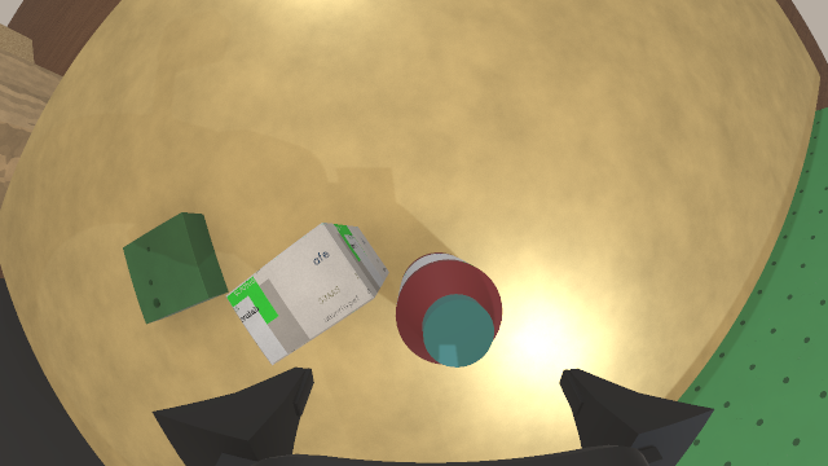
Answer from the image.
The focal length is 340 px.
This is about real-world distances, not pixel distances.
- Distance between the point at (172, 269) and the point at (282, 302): 146 millimeters
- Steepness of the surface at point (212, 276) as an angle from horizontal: 90 degrees
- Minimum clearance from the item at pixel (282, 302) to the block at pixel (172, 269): 63 millimeters
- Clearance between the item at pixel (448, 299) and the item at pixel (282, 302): 10 millimeters
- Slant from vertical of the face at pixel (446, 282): 34 degrees
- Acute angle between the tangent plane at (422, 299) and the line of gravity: 33 degrees
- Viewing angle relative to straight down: 0 degrees
